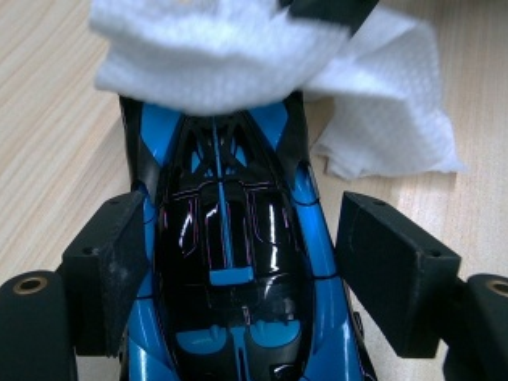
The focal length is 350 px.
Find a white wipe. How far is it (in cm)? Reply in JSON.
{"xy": [210, 57], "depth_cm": 9.9}
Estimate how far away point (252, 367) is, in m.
0.09
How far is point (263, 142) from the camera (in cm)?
11.9
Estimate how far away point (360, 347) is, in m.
0.09
